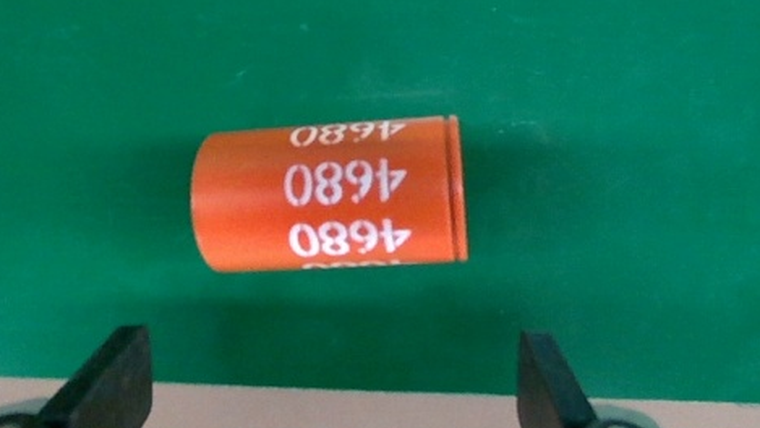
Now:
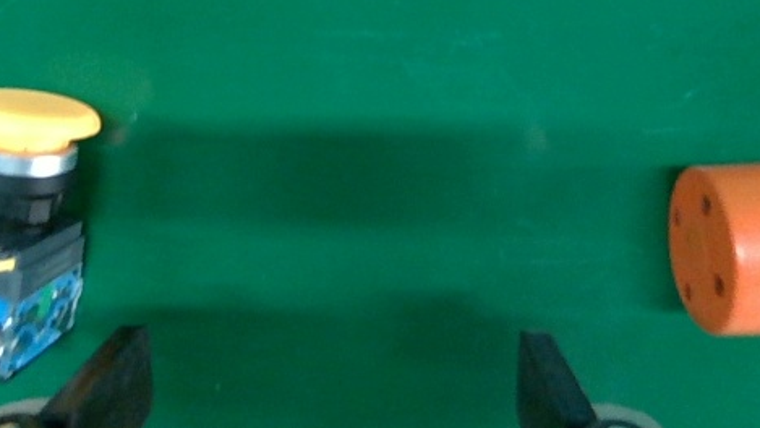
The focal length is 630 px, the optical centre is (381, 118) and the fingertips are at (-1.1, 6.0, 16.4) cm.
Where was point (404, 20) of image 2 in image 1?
[334, 11]
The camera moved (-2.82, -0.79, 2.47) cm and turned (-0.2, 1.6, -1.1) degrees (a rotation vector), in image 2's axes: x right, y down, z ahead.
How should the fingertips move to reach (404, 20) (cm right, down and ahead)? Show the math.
Match in image 1: (334, 11)
Lens distortion: small
With the camera's turn undone = (334, 11) rotated by (0.2, -1.6, 1.1) degrees = (318, 7)
Shift in x = 318 - 404 = -86 px
Pixels from centre = 318 - 381 = -63 px
Depth = (focal length * move right - pixels from centre * move ahead) / shift = (630 * (-2.82) - (-63) * 2.47) / (-86) = (-1776.6 - (-155.61)) / (-86) = -1620.99 / (-86) = 18.8 cm
Right of the camera = (x - centre x) * depth / focal length = (404 - 381) * 18.8 / 630 = 0.7 cm
Down from the camera = (y - centre y) * depth / focal length = (20 - 118) * 18.8 / 630 = -2.9 cm
Offset = (right, down, depth) - fingertips = (0.7, -2.9, 18.8) - (-1.1, 6.0, 16.4) = (1.8, -8.9, 2.4) cm
Between the fingers? no
